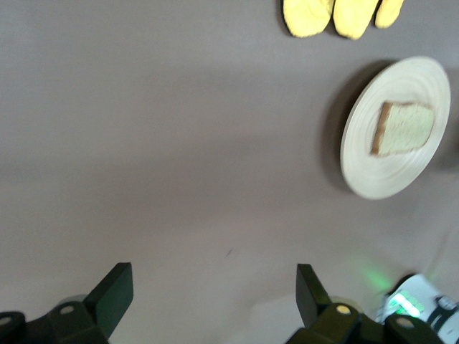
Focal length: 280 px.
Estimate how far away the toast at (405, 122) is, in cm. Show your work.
Actual span ≈ 10.8 cm
Endpoints: (398, 153), (410, 103)
Span in the image = √((410 - 398)² + (153 - 103)²) = 51 px
Depth = focal length × actual span / span in the image = 280 × 10.8 / 51 = 59.3 cm
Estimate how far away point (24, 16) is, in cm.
32.1
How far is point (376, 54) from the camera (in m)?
0.534
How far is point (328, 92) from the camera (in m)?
0.524
